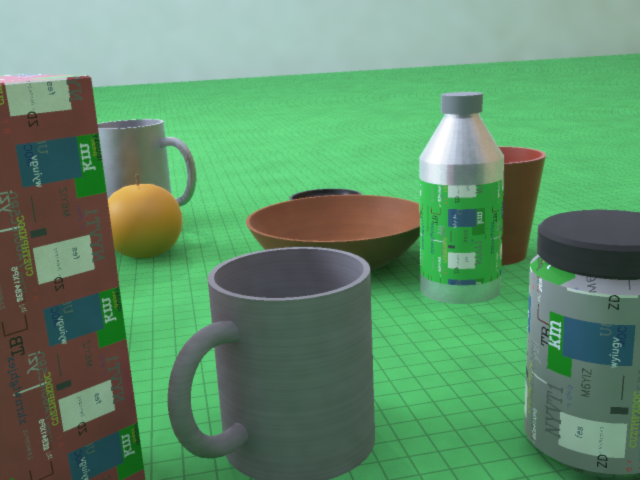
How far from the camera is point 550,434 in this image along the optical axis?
0.329 metres

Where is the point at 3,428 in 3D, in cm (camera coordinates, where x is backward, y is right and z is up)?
(-27.0, -12.0, -7.1)

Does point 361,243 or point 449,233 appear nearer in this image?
point 449,233

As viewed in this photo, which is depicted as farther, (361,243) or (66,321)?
(361,243)

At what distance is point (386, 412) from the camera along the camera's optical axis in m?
0.389

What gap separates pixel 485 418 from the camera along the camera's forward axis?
378mm

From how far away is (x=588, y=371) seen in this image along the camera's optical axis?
30.8 cm

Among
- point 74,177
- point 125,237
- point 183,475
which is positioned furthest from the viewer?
point 125,237

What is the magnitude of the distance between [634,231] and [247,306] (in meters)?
0.172

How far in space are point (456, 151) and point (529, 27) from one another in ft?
11.410

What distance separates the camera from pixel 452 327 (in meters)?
0.493

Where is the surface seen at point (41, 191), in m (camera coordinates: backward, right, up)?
(-0.264, -0.103, 0.018)

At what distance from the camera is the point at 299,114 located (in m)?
1.804

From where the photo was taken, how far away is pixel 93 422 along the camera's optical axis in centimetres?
29.6

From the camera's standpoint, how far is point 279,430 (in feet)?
1.060

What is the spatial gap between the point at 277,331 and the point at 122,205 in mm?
382

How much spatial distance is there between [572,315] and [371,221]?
39.0 cm
